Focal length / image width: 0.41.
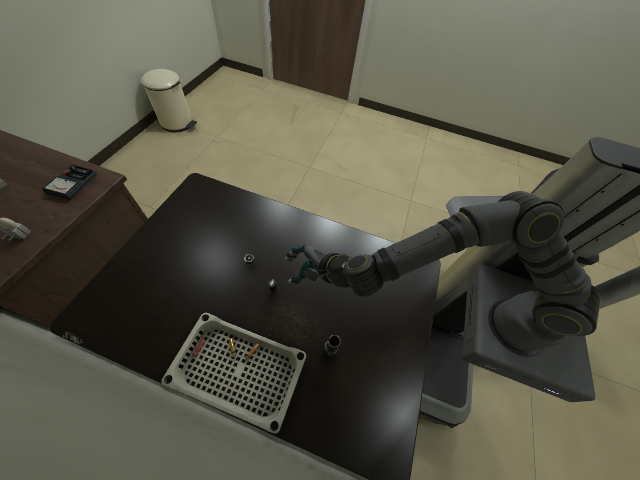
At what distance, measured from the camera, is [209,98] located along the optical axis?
2.530 meters

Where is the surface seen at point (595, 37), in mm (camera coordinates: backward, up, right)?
(-1791, 1292, 1757)

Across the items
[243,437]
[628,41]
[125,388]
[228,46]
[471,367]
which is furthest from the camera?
[228,46]

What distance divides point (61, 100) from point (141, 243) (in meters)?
1.498

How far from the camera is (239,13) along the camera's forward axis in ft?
7.960

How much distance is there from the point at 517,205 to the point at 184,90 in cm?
281.7

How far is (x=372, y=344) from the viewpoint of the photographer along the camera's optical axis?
736 mm

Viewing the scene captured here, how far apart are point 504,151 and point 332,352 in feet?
8.655

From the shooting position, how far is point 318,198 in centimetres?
199.2

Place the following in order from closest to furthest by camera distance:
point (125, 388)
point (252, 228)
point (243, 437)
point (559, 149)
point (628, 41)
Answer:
1. point (125, 388)
2. point (243, 437)
3. point (252, 228)
4. point (628, 41)
5. point (559, 149)

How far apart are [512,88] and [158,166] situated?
8.925ft

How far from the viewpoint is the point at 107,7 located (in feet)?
5.549

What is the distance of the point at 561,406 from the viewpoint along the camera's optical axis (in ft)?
4.552

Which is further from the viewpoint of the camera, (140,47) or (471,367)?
(140,47)

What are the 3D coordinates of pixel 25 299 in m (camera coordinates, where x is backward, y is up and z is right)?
(-0.764, -0.162, -0.801)

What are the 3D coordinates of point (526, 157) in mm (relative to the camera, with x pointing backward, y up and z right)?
(-2465, 725, 1814)

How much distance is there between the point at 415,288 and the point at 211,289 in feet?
1.930

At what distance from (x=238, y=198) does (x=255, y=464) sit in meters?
0.822

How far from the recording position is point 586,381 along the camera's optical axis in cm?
68.5

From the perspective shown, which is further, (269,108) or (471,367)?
(269,108)

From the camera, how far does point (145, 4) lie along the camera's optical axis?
1.902 metres

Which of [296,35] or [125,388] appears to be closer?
[125,388]

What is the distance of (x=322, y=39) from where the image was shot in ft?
7.734
